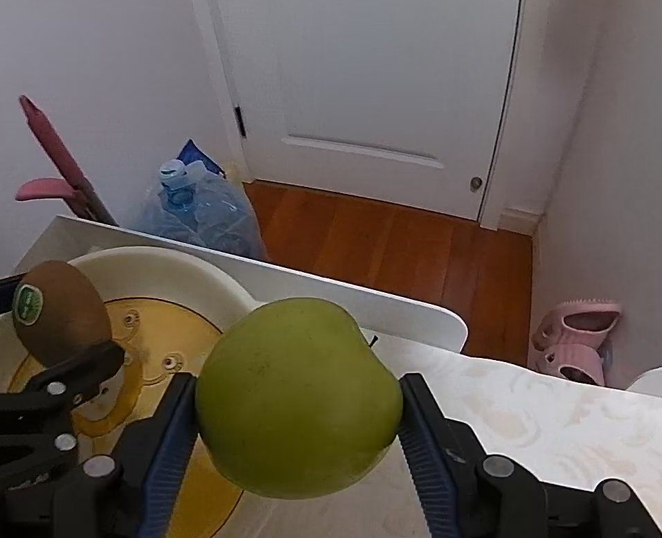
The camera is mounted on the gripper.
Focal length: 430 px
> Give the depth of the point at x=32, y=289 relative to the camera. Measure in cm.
Approx. 16.3 cm
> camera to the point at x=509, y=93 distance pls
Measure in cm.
Approx. 91.3 cm
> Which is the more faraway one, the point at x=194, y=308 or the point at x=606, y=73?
The point at x=606, y=73
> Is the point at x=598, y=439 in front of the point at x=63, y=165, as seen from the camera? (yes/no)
Yes
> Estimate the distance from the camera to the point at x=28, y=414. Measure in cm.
Approx. 11.4 cm
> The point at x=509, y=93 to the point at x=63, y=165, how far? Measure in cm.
Approx. 95.5 cm
